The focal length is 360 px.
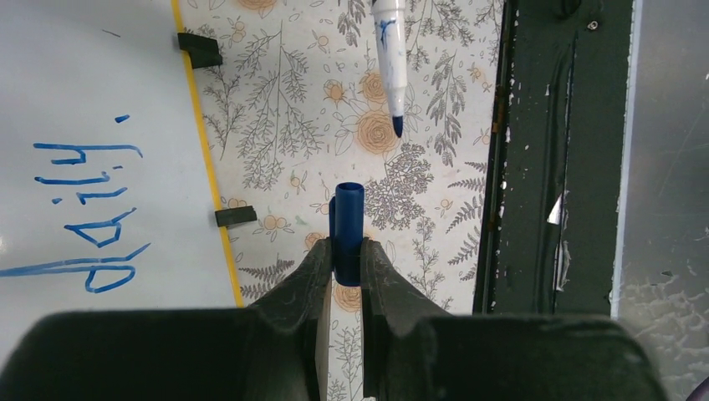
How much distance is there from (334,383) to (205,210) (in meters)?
0.193

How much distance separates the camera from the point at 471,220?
340mm

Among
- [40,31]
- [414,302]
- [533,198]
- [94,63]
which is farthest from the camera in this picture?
[533,198]

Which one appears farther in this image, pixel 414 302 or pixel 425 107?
pixel 425 107

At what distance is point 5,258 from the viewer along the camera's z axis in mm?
188

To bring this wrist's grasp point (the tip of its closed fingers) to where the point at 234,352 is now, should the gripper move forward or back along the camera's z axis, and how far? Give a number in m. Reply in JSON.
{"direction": "back", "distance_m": 0.111}

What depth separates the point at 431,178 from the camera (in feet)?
1.107

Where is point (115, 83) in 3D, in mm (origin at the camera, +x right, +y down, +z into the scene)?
(-167, -84, 247)

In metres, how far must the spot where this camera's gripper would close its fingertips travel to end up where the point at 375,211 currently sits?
0.185

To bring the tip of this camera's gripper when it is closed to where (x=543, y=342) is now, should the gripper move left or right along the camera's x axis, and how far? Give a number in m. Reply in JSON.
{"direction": "right", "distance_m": 0.019}

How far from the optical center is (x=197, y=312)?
0.115 feet

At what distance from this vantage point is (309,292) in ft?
0.290

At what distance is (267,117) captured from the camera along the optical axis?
1.064ft

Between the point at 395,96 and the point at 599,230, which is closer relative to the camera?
the point at 395,96

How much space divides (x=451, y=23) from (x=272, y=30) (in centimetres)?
16.8

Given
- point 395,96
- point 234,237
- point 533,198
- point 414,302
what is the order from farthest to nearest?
point 533,198 → point 234,237 → point 395,96 → point 414,302

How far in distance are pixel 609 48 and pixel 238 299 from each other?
0.421 m

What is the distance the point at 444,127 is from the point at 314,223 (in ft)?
0.496

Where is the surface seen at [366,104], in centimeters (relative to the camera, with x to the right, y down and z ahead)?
(1.0, -9.3, 33.3)

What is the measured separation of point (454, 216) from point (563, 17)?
224 millimetres

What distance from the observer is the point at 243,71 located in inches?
12.70

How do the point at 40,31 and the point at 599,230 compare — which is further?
the point at 599,230

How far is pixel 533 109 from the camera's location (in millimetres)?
345

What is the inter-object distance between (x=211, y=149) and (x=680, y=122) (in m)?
0.459

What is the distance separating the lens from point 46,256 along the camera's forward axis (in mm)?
201

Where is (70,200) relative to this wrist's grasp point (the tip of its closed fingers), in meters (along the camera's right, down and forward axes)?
(-0.170, -0.021, 0.065)

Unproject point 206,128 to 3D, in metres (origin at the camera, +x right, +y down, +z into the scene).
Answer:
(-0.134, -0.068, 0.319)
